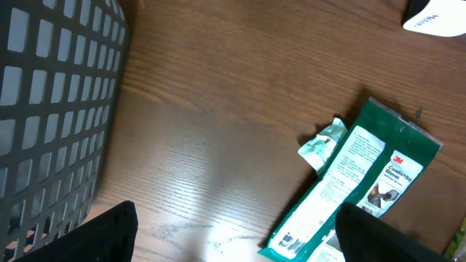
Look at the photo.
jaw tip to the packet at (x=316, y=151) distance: 29 centimetres.
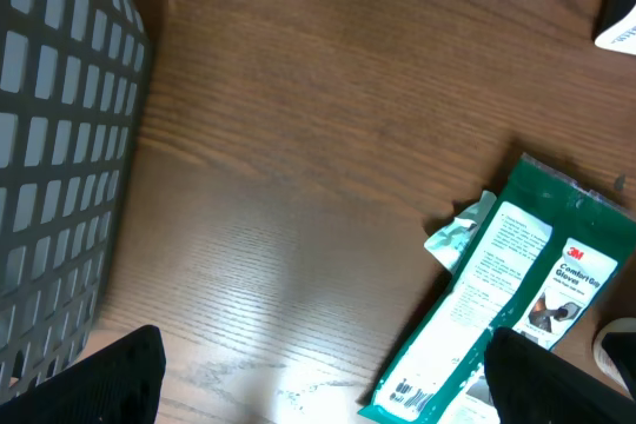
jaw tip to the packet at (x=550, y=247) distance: 32 centimetres.
